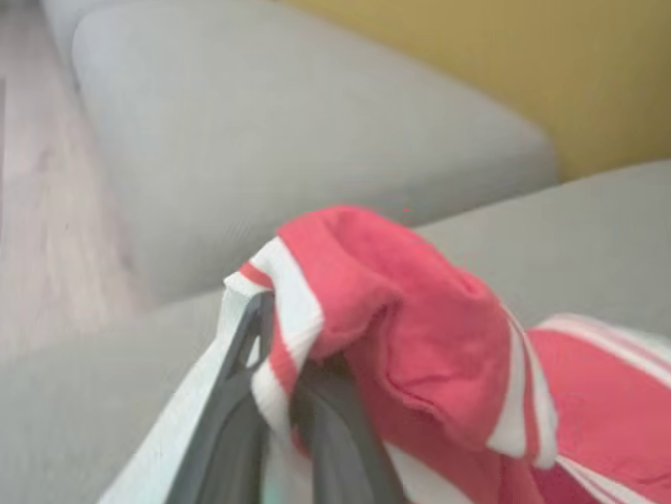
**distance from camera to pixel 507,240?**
I'd say 426 millimeters.

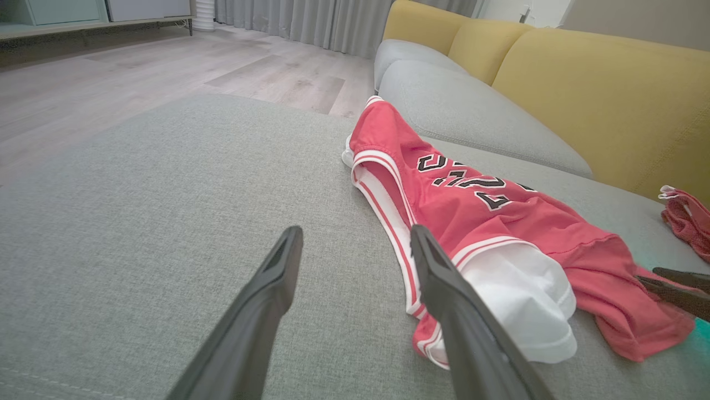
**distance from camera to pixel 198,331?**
I'd say 171 millimeters.

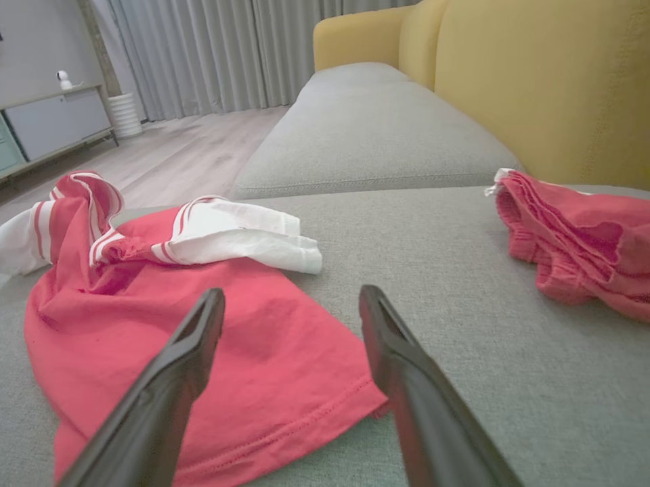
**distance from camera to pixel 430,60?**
I'd say 1540 millimeters.

